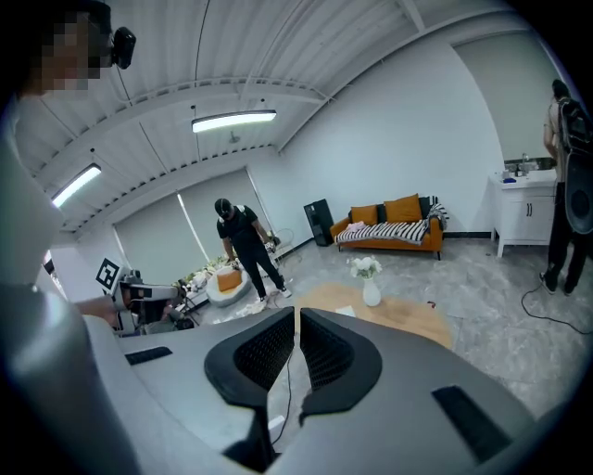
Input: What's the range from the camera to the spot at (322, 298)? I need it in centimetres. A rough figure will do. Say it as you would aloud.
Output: Ninety-nine centimetres.
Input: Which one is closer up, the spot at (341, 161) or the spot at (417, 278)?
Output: The spot at (417, 278).
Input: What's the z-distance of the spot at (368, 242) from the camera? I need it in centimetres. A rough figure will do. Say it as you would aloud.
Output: One hundred ninety-six centimetres.
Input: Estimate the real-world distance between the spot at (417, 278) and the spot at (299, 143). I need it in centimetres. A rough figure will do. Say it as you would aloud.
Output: Three hundred thirty-seven centimetres.
